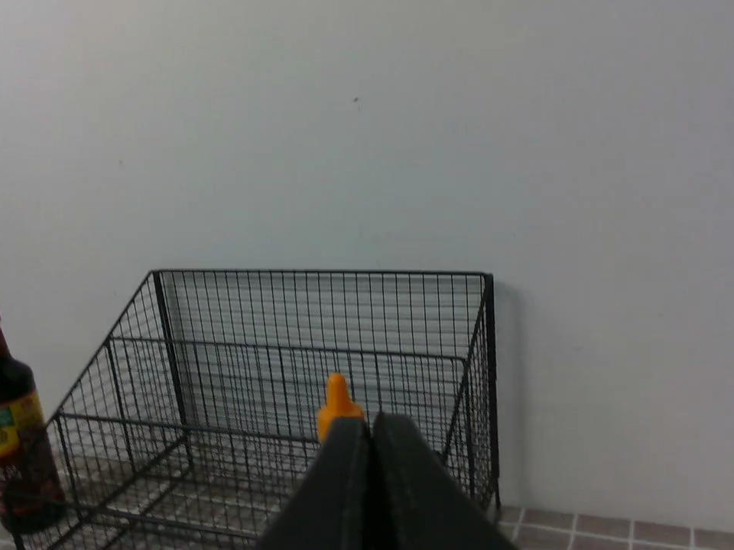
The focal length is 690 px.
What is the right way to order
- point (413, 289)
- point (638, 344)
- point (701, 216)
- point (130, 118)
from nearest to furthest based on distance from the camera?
point (701, 216) < point (638, 344) < point (413, 289) < point (130, 118)

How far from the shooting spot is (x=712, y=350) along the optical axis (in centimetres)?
57.0

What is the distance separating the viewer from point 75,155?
733 millimetres

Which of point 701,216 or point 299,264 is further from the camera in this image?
point 299,264

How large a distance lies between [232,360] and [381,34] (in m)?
0.370

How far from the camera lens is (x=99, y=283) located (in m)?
0.775

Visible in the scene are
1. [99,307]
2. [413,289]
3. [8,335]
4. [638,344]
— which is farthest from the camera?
[8,335]

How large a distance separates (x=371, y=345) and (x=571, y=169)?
0.823ft

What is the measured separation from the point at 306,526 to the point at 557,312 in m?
0.553

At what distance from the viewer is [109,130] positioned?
2.323 ft

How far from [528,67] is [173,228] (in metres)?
0.384

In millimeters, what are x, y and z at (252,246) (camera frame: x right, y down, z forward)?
(-114, -29, 690)

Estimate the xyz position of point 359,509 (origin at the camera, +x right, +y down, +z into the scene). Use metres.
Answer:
(-0.001, 0.029, 0.085)

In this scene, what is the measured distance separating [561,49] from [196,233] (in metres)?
0.388

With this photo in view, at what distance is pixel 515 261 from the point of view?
0.603m

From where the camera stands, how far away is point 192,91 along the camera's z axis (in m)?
0.660

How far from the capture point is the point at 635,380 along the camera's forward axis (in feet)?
1.969

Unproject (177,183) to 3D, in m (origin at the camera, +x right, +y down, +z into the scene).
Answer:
(-0.191, -0.092, 0.699)

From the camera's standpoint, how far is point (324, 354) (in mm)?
703

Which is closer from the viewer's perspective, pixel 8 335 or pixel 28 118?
pixel 28 118

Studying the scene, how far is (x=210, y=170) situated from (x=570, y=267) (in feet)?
1.151

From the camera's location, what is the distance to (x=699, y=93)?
1.693 feet

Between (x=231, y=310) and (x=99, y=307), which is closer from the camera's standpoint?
(x=231, y=310)
